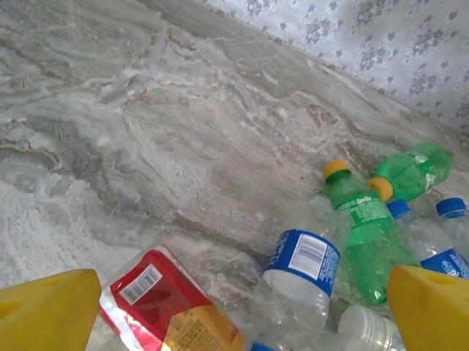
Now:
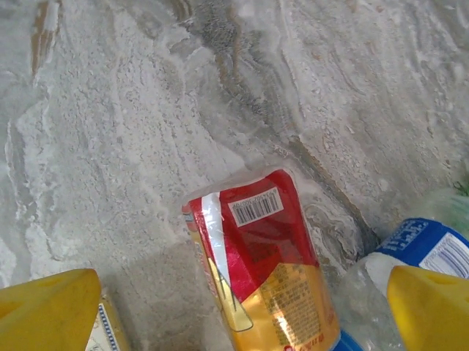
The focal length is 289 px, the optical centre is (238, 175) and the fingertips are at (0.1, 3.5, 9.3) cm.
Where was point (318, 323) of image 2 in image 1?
[219, 346]
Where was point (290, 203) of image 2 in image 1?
[167, 269]
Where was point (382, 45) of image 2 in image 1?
[218, 119]
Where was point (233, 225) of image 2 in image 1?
[127, 306]
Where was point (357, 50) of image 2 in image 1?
[201, 131]
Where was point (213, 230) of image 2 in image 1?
[115, 316]
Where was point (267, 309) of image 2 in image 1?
out of view
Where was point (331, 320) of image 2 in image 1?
[233, 339]
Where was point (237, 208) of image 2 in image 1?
[128, 292]
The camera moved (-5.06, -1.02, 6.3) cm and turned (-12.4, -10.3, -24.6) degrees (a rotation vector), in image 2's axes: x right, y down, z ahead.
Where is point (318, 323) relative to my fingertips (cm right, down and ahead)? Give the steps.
Match in image 1: (219, 346)
Lens distortion: small
With the camera's turn undone = (219, 346) rotated by (12.4, 10.3, 24.6) degrees = (219, 260)
Shift in x = 219 - 318 = -99 px
Pixels from centre = 219 - 238 = -19 px
Depth = (focal length * move right - pixels from centre * move ahead) / shift = (289 * (-5.06) - (-19) * 6.3) / (-99) = (-1462.34 - (-119.7)) / (-99) = -1342.64 / (-99) = 13.6 cm
Right of the camera = (x - centre x) * depth / focal length = (318 - 238) * 13.6 / 289 = 3.8 cm
Down from the camera = (y - centre y) * depth / focal length = (323 - 175) * 13.6 / 289 = 7.0 cm
Offset = (right, down, depth) - fingertips = (3.8, 7.0, 13.6) - (0.1, 3.5, 9.3) = (3.7, 3.5, 4.3) cm
Between the fingers? no
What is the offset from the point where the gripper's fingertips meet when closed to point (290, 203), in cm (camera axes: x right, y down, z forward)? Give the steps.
Match in image 1: (167, 269)
Lens distortion: small
With the camera's turn undone = (167, 269) rotated by (12.4, 10.3, 24.6) degrees = (203, 179)
Shift in x = 203 - 290 = -87 px
Pixels from centre = 203 - 238 = -35 px
Depth = (focal length * move right - pixels from centre * move ahead) / shift = (289 * (-5.06) - (-35) * 6.3) / (-87) = (-1462.34 - (-220.5)) / (-87) = -1241.84 / (-87) = 14.3 cm
Right of the camera = (x - centre x) * depth / focal length = (290 - 238) * 14.3 / 289 = 2.6 cm
Down from the camera = (y - centre y) * depth / focal length = (203 - 175) * 14.3 / 289 = 1.4 cm
Offset = (right, down, depth) - fingertips = (2.6, 1.4, 14.3) - (0.1, 3.5, 9.3) = (2.5, -2.1, 5.0) cm
Between the fingers? no
